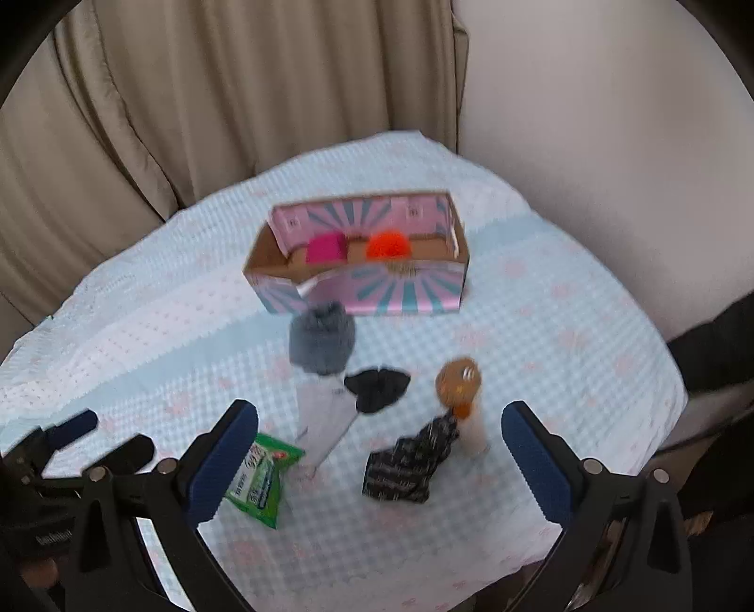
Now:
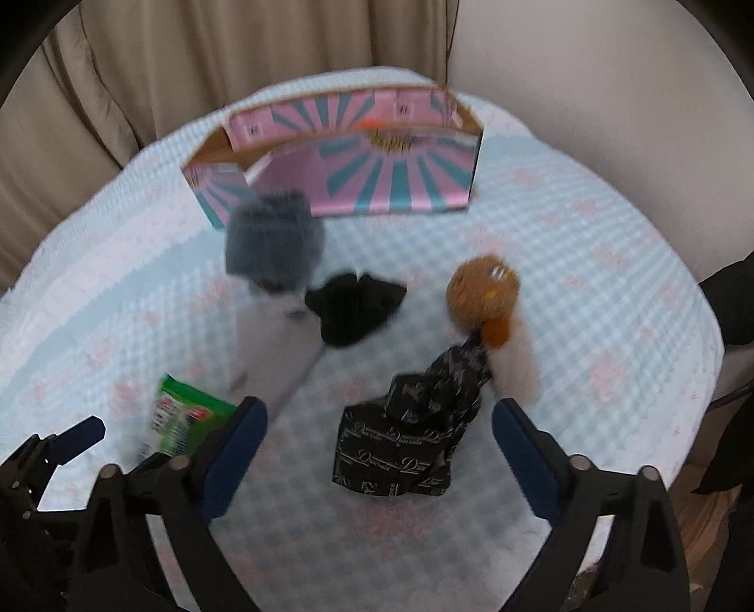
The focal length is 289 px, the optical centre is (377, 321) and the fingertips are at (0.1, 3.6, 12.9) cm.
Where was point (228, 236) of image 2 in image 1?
[291, 338]
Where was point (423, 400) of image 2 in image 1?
[413, 452]
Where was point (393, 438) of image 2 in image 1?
[396, 470]
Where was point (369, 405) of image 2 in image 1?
[384, 452]
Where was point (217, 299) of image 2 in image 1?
[280, 374]
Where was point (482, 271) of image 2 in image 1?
[457, 372]
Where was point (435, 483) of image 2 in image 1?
[419, 496]
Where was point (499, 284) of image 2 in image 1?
[466, 382]
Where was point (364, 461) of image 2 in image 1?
[380, 482]
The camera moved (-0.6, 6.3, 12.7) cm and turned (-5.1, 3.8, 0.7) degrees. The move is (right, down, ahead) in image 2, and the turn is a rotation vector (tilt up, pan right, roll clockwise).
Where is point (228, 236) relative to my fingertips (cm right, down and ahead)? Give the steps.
In image 1: (291, 338)
Lens distortion: too large to triangulate
Estimated depth ≈ 20.3 cm
Right of the camera ≈ -12.0 cm
Down from the camera ≈ -6.8 cm
From the fingertips = (right, down, depth) - fingertips = (-12.0, -6.8, 20.3) - (0.1, 3.6, 12.9) = (-12.1, -10.4, 7.4) cm
Between the fingers? no
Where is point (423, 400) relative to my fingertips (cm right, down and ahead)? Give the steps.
In image 1: (413, 452)
Lens distortion: small
With the camera's turn undone = (413, 452) rotated by (5.1, -3.8, -0.7) degrees = (394, 421)
Parallax in x = 394 - 423 = -29 px
Pixels from centre = 394 - 377 = 17 px
Depth = (focal length × move right - pixels from centre × move ahead) / parallax = (289 × (-0.6) - 17 × 12.7) / (-29) = (-173.4 - 215.9) / (-29) = -389.3 / (-29) = 13.4 cm
Right of the camera ≈ 2.2 cm
Down from the camera ≈ 3.8 cm
From the fingertips = (right, down, depth) - fingertips = (2.2, 3.8, 13.4) - (0.1, 3.6, 12.9) = (2.1, 0.2, 0.5) cm
Between the fingers? maybe
